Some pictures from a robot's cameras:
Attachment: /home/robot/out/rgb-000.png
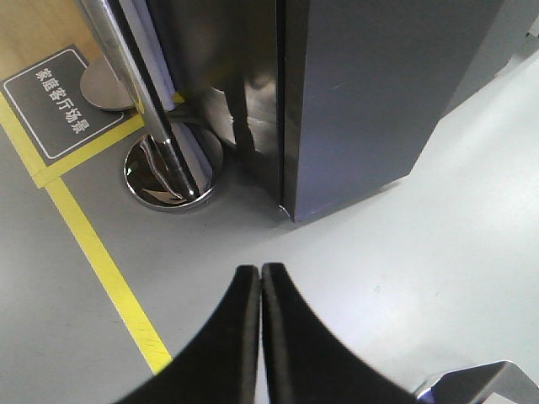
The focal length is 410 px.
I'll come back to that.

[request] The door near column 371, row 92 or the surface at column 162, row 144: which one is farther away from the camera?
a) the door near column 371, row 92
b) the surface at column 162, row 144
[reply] b
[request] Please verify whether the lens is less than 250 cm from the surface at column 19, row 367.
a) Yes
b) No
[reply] a
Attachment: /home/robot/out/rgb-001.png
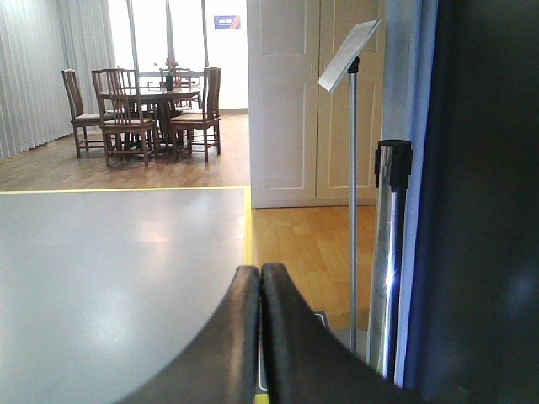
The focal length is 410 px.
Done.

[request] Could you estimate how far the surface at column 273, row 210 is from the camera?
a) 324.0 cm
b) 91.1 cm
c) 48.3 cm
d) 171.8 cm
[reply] a
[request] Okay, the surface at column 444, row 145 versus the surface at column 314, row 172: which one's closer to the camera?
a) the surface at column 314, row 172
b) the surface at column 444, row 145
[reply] b
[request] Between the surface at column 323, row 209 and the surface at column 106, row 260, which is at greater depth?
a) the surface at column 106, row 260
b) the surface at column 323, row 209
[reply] b
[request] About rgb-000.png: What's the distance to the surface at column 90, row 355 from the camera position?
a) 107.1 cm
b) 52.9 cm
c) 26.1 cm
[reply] a
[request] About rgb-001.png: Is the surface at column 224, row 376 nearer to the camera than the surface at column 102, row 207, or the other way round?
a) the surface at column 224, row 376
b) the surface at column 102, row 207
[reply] a
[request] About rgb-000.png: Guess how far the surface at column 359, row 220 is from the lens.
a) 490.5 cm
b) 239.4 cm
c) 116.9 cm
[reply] c
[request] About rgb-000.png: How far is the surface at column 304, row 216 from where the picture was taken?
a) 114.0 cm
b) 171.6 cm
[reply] a
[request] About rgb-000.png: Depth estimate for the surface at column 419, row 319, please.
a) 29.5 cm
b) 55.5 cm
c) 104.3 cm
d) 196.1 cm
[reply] c
